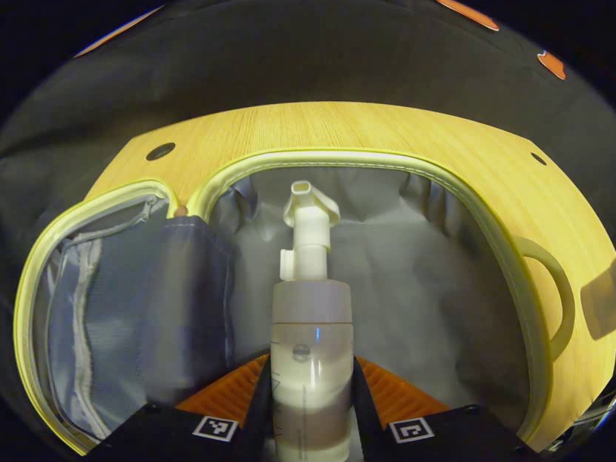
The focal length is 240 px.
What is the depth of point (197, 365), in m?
0.12
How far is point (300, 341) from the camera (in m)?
0.12
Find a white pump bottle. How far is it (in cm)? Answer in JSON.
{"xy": [312, 328], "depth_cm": 11.8}
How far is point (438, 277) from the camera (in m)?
0.20
